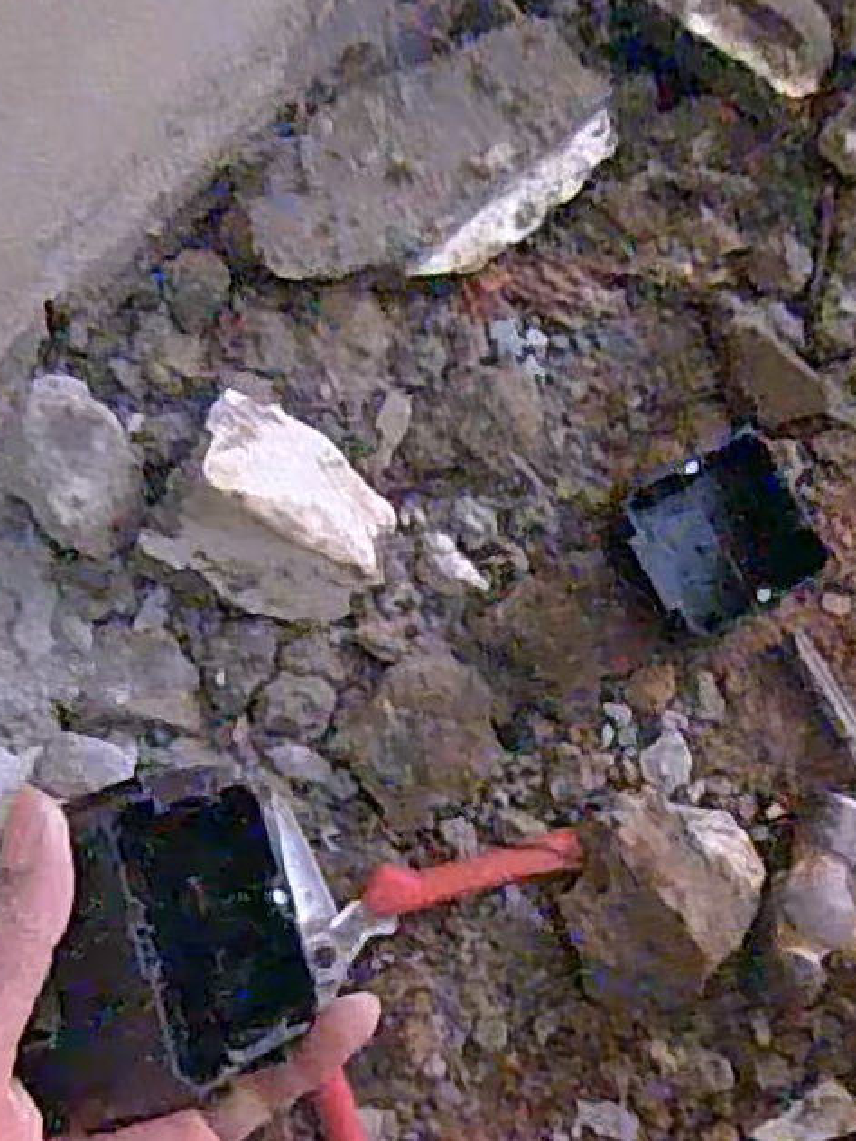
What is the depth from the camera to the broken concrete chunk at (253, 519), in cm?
46.3
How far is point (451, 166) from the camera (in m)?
0.46
